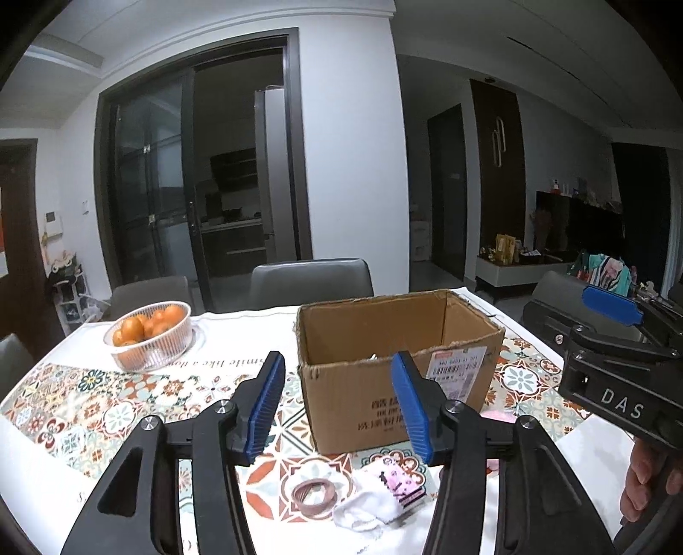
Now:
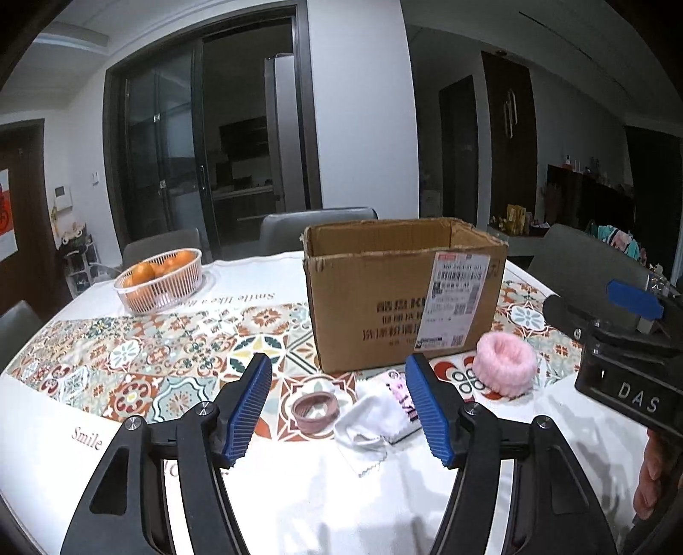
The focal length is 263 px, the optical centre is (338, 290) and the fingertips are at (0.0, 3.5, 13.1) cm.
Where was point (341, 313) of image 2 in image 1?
[336, 412]
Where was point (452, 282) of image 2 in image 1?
[447, 375]
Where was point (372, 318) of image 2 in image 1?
[367, 413]
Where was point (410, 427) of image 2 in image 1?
[403, 511]
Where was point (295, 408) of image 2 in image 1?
[295, 493]
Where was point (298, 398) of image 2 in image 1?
[296, 484]
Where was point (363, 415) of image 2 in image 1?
[359, 502]
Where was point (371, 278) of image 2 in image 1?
[366, 382]
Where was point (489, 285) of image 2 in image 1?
[484, 370]
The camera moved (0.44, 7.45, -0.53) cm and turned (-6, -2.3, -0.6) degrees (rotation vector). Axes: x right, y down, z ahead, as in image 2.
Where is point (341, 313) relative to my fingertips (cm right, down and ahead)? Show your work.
Same point in image 1: (336, 412)
Lens distortion: too large to triangulate
Estimated depth: about 26.8 cm
Right of the camera = (x - centre x) * depth / focal length = (341 - 338) * 26.8 / 263 = 0.3 cm
Down from the camera = (y - centre y) * depth / focal length = (313 - 290) * 26.8 / 263 = 2.3 cm
Offset = (right, down, depth) - fingertips = (0.3, 2.3, 26.8) - (0.0, 3.5, 13.1) = (0.3, -1.2, 13.7) cm
If I closed now, would that point be between the fingertips? no
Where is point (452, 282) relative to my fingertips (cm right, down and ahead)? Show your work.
Same point in image 1: (447, 375)
Lens distortion: too large to triangulate
Estimated depth: about 26.4 cm
Right of the camera: about 12.3 cm
Down from the camera: about -0.8 cm
Offset = (right, down, depth) - fingertips = (12.3, -0.8, 26.4) - (0.0, 3.5, 13.1) = (12.3, -4.3, 13.3) cm
If I closed now, would that point be between the fingertips? no
